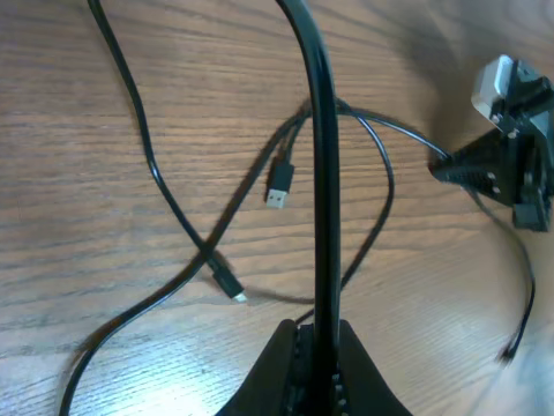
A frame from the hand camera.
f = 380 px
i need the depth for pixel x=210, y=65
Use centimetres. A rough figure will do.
26 centimetres
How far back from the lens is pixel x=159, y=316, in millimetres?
247 millimetres
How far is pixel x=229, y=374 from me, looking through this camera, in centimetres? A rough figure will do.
27 centimetres
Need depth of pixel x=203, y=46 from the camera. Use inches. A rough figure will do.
10 inches
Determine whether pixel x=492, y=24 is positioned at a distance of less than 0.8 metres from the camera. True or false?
True
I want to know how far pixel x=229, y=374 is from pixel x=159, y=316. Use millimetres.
68 millimetres
